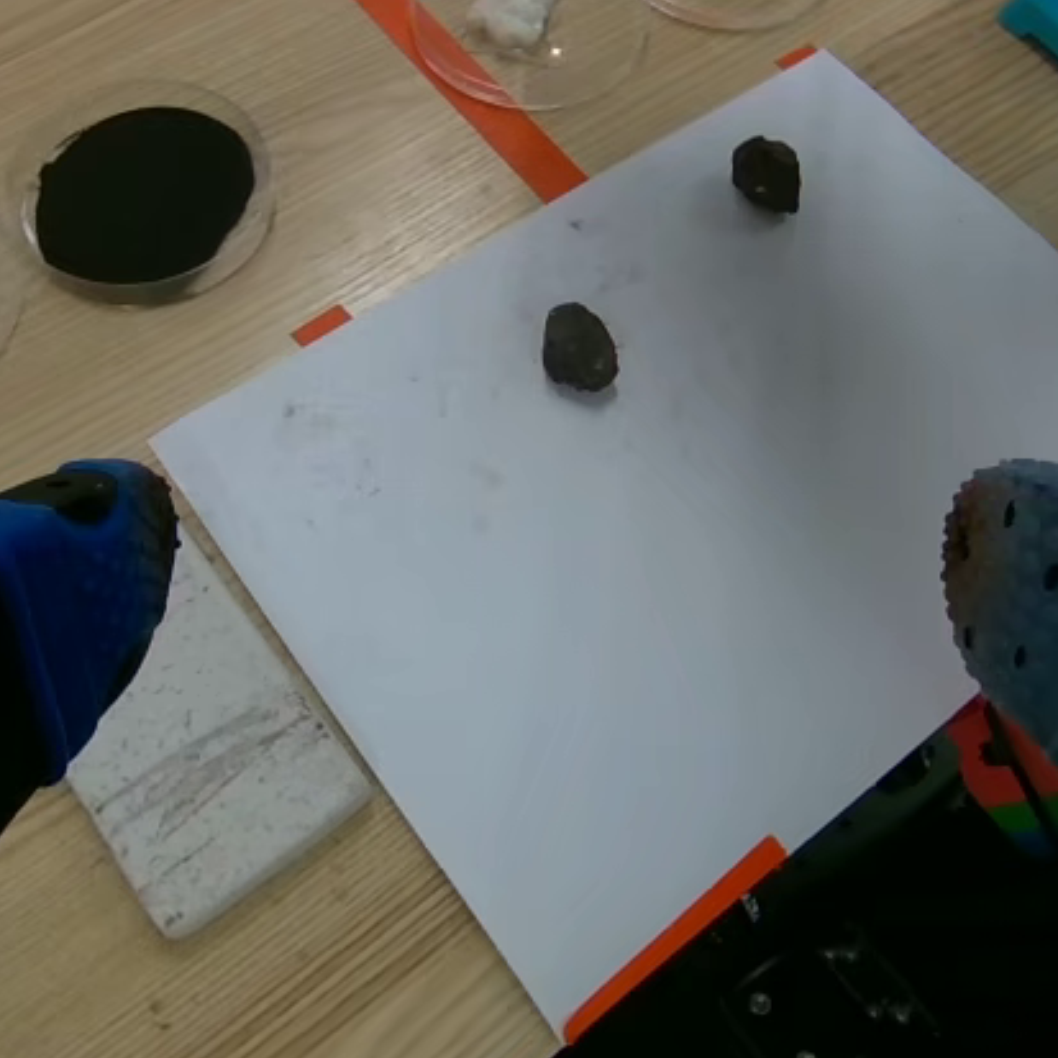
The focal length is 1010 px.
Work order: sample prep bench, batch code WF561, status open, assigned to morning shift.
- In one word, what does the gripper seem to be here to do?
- Grasping
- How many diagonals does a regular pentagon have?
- A regular pentagon has five diagonals.
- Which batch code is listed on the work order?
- Batch code WF561
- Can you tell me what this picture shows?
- Two dark, rock-like lumps sit on a smudged white sheet on a wooden table, with clear round dishes, a pale slab and blue gripper fingertips around them.
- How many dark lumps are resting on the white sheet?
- There are two dark lumps on the sheet.
- Could you estimate how far the white paper at (672, 552) is from the camera, in mm? Roughly is fine.
- Around 309 millimeters.
